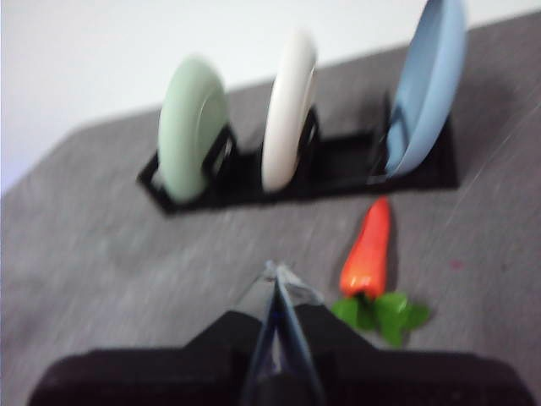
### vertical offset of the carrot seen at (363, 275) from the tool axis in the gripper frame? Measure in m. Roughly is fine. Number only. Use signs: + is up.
-0.11

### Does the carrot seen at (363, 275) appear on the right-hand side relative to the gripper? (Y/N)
Y.

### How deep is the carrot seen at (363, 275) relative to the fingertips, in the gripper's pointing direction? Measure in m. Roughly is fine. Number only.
0.17

